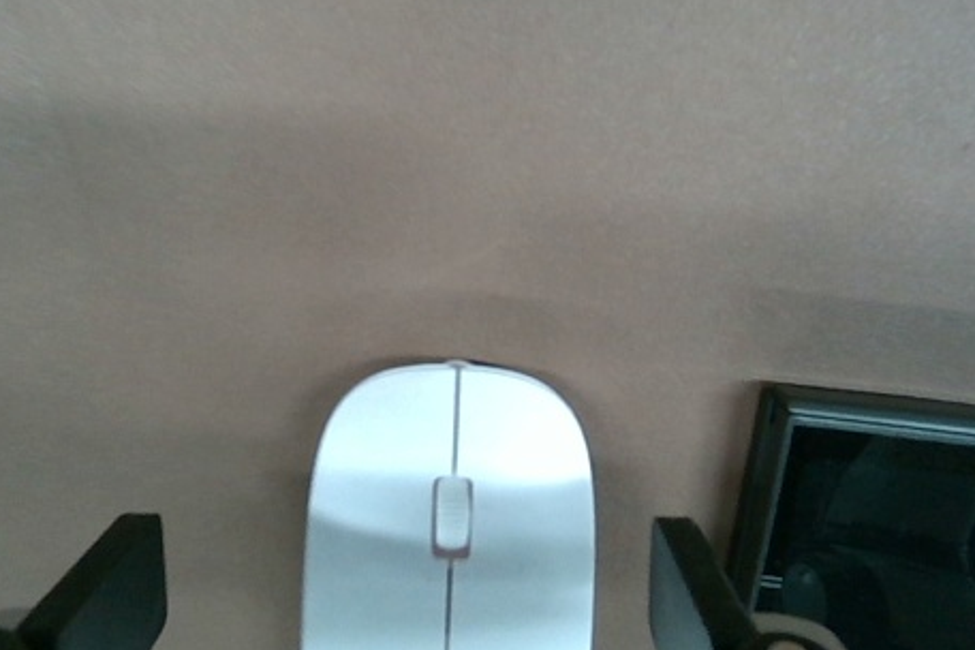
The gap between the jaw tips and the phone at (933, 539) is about 10.7cm.
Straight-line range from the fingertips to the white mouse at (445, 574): 1.1cm.
